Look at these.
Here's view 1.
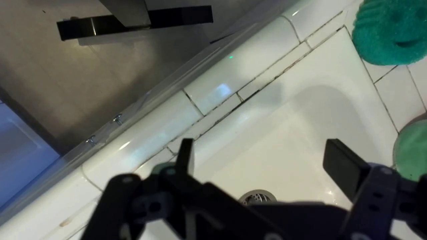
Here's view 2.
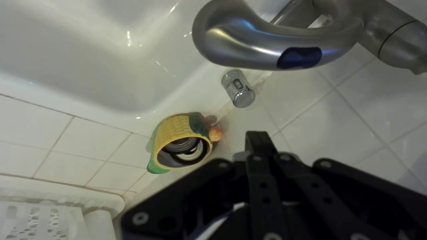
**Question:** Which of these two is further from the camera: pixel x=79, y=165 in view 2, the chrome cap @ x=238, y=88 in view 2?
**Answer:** I'd go with pixel x=79, y=165 in view 2.

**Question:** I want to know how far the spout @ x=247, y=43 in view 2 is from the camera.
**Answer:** Roughly 0.177 m from the viewpoint.

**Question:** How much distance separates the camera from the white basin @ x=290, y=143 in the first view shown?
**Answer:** Roughly 0.542 m from the viewpoint.

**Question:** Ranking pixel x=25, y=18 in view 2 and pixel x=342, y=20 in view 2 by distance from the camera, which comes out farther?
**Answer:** Probably pixel x=25, y=18 in view 2.

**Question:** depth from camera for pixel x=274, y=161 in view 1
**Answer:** Estimated at 0.552 m.

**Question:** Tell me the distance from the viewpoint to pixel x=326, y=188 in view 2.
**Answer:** Pixel x=326, y=188 in view 2 sits about 0.095 m away.

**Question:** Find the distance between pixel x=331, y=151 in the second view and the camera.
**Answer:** 0.355 m.

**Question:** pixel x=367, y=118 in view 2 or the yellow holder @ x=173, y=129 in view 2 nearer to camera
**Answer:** Pixel x=367, y=118 in view 2, by the look of it.

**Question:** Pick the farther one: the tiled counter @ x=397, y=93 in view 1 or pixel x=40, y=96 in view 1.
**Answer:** Pixel x=40, y=96 in view 1 is the farther one.

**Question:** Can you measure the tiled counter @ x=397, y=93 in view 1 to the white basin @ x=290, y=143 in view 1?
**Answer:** The distance is about 0.230 m.

